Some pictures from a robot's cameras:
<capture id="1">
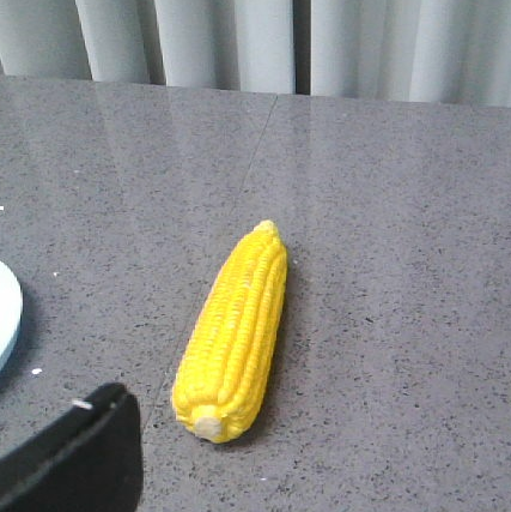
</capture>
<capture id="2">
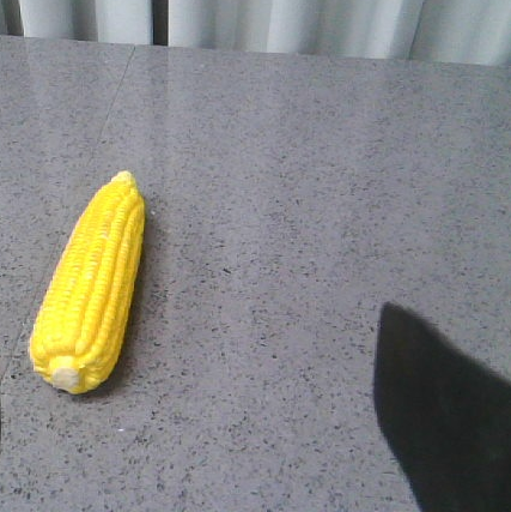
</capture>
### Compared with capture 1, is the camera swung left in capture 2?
No.

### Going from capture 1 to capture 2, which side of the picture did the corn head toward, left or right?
Left.

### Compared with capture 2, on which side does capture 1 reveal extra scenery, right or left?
Left.

